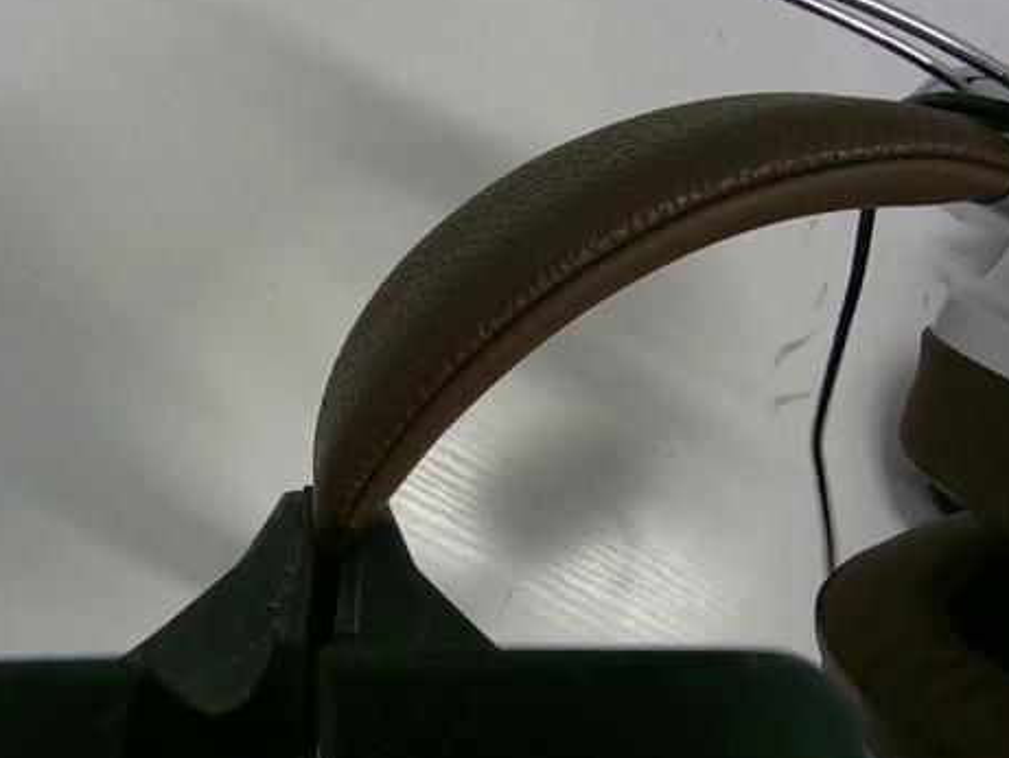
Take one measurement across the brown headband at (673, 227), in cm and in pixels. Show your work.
Actual size ≈ 8.3 cm
Edges: (323, 410), (907, 105)
Size in pixels = sqrt((907 - 323)^2 + (410 - 105)^2) = 659 px
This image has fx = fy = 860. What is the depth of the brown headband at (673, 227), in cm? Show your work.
Distance from the camera = focal length * actual size / size in pixels = 860 * 8.3 / 659 = 10.8 cm
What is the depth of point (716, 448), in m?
0.283
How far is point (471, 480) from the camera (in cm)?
26.9
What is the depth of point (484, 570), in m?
0.271
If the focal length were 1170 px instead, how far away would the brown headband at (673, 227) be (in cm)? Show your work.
Distance from the camera = focal length * actual size / size in pixels = 1170 * 8.3 / 659 = 14.7 cm
